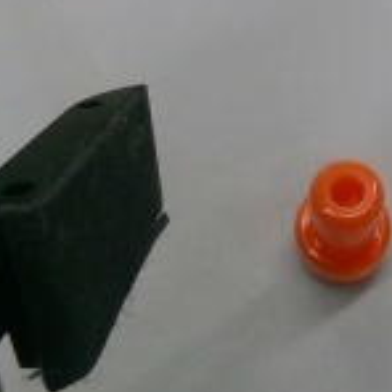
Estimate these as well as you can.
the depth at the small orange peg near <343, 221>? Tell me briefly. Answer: Its depth is about 12.7 cm.
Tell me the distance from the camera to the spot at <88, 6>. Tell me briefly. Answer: It's about 21.1 cm away.
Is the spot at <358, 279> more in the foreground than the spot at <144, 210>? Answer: no
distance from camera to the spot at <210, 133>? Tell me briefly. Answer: Looks like 18.1 cm.
